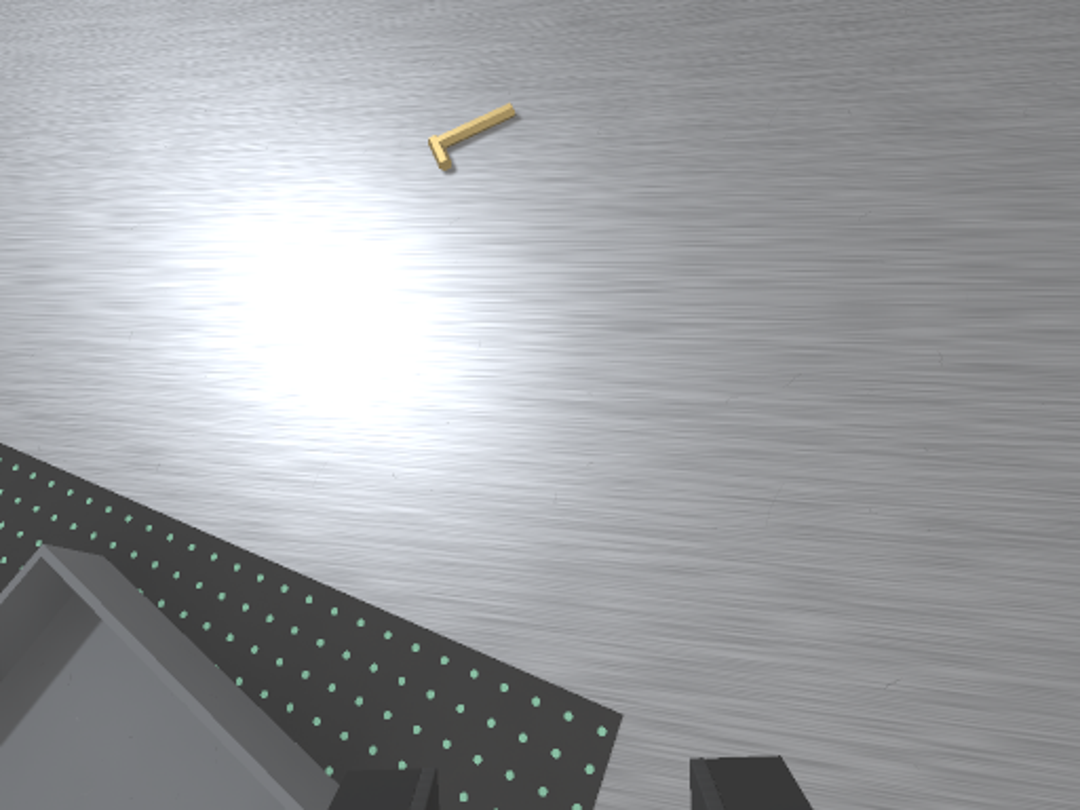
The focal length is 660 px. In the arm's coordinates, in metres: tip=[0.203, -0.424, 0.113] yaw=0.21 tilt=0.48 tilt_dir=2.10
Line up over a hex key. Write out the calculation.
Hex key: pixel (465, 133)
Going straight down, the gripper lands at: (622, 730)
Gap right in the picture ≈ -0.050 m
Gap up in the picture ≈ 0.244 m
Picture right, in the arm's axes = (cos(yaw), sin(yaw)) = (cos(0.21), sin(0.21)) = (0.978, 0.208)
Picture up, in the arm's axes = (-sin(yaw), cos(yaw)) = (-0.208, 0.978)
Move = gap right × picture right + gap up × picture up = -0.050 × (0.978, 0.208) + 0.244 × (-0.208, 0.978) = (-0.100, 0.228) m
Target = tip + move = (0.203, -0.424) + (-0.100, 0.228) = (0.103, -0.196) m
Length of the move = √((-0.100)² + 0.228²) = 0.249 m
Lined up to begin with (within 0.02 m)? 0.249 ≥ 0.02, so no
